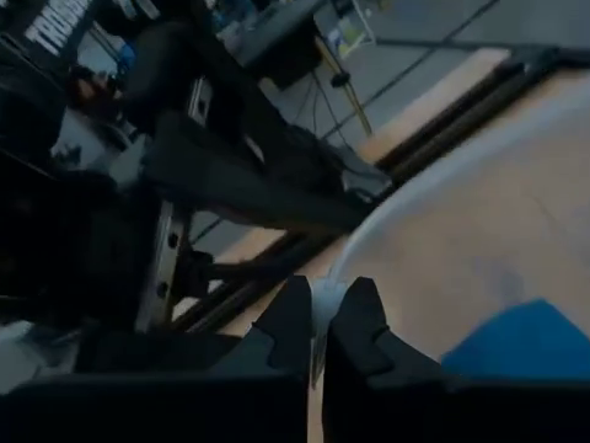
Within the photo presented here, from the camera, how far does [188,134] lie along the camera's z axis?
0.147m

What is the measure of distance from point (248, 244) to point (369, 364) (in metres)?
0.681

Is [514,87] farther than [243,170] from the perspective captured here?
Yes

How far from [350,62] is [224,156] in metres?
3.845

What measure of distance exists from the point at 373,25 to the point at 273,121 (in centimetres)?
402.3

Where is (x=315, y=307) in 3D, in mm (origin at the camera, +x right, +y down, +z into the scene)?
(4, 18, 87)

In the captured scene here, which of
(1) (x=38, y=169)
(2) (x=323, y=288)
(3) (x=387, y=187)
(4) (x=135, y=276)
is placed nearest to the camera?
(2) (x=323, y=288)

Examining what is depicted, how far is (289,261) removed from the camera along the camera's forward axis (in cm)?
60.4

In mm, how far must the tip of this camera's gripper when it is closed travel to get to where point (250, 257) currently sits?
596

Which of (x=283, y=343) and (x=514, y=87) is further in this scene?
(x=514, y=87)

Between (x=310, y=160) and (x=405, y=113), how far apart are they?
0.307m

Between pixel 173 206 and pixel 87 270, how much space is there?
3.9 cm

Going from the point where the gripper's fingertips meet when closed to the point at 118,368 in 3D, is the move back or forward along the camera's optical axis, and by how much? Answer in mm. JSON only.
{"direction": "forward", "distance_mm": 19}

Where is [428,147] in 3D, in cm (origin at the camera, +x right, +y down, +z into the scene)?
(20.0, -11.2, 61.7)

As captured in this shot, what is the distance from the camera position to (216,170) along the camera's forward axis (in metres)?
0.142

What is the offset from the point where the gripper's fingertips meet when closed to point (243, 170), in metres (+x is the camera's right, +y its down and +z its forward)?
(-0.022, -0.038, 0.034)

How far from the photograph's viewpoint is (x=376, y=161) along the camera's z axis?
66.4cm

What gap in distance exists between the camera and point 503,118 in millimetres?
589

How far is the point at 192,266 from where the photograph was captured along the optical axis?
17.0 centimetres

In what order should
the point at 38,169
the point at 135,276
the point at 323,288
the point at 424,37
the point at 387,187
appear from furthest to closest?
the point at 424,37 → the point at 387,187 → the point at 135,276 → the point at 38,169 → the point at 323,288

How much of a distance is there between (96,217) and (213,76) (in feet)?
0.271

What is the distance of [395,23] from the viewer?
3.685 metres

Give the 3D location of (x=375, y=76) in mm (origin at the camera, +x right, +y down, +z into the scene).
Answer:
(622, -1125, 3167)

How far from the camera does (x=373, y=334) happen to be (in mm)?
72

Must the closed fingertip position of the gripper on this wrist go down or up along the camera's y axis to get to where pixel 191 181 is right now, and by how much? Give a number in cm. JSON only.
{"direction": "up", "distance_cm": 3.4}

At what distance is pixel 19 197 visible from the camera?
11.7 centimetres
